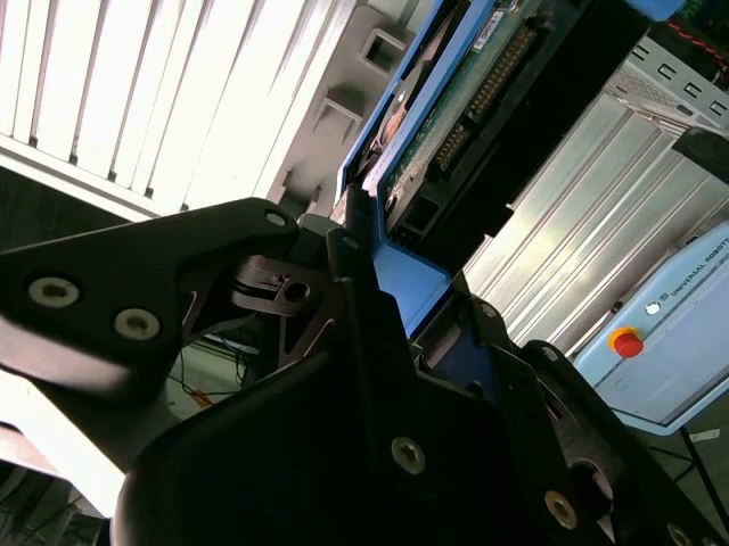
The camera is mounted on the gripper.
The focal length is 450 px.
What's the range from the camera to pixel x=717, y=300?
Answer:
518 mm.
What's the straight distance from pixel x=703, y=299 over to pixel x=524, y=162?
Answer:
530 mm.
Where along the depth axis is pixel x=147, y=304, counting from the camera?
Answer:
73 mm.
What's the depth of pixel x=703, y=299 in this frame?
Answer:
514 mm.
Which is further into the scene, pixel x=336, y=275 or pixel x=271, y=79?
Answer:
Pixel x=271, y=79.
